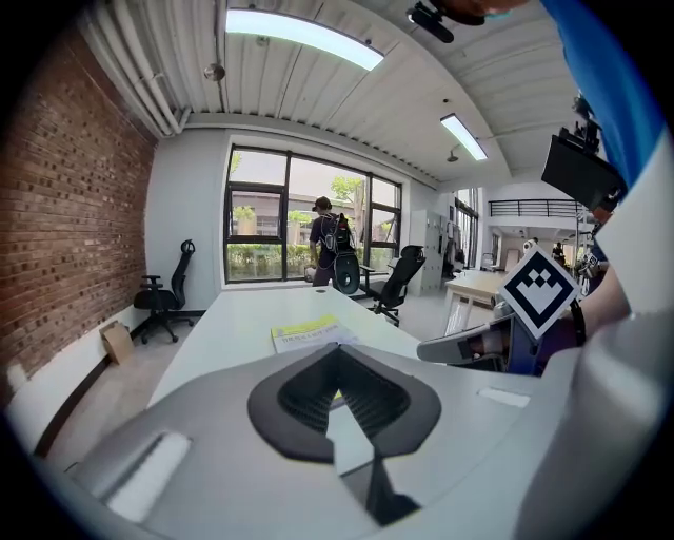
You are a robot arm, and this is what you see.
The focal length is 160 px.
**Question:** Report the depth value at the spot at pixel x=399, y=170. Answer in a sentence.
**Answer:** Its depth is about 2.89 m.

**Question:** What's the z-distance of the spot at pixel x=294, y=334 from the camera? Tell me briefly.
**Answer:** Approximately 0.38 m.

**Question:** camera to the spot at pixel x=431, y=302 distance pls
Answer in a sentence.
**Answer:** The spot at pixel x=431, y=302 sits about 2.79 m away.

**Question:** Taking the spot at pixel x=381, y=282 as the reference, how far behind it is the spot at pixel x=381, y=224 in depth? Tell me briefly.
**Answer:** Approximately 1.15 m.

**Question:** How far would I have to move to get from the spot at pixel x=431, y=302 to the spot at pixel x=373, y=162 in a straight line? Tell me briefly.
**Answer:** 2.91 m or so.

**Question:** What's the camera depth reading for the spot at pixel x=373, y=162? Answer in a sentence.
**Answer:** I'd estimate 2.68 m.

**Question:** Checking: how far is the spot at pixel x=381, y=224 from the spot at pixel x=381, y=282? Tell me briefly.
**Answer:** 1.67 m or so.

